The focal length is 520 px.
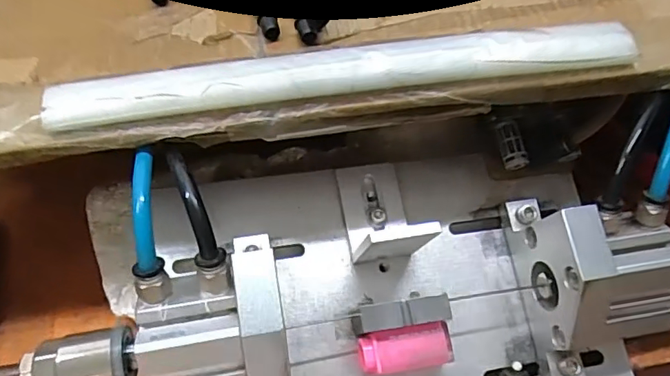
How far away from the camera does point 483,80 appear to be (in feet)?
0.873

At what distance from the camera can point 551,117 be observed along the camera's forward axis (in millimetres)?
331

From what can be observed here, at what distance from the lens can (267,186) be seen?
0.333m

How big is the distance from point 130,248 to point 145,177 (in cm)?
9.7

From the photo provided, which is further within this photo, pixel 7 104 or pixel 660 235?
pixel 660 235

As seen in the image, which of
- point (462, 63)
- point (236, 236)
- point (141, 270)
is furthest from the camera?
point (236, 236)

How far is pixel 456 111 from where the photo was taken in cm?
27.8

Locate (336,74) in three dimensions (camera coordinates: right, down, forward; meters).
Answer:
(0.000, -0.055, 0.252)

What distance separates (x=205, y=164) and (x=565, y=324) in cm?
23.1

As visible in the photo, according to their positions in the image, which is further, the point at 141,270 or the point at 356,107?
the point at 356,107

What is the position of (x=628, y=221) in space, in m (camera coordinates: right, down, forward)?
(0.162, 0.018, 0.288)

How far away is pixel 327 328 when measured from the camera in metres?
0.301

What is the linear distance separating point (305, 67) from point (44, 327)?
0.238 meters

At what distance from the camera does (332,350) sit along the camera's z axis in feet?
0.978

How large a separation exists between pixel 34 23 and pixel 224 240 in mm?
159

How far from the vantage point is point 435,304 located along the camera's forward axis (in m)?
0.282

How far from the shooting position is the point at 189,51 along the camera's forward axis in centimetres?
27.8

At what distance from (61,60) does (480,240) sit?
260 millimetres

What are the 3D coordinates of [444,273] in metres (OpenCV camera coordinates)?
(0.067, 0.052, 0.319)

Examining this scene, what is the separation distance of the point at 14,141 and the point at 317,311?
6.96 inches

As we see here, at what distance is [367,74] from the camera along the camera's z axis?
25.4cm

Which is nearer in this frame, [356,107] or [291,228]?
[356,107]

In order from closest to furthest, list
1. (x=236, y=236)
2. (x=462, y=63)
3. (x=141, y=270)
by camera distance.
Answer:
(x=141, y=270) → (x=462, y=63) → (x=236, y=236)
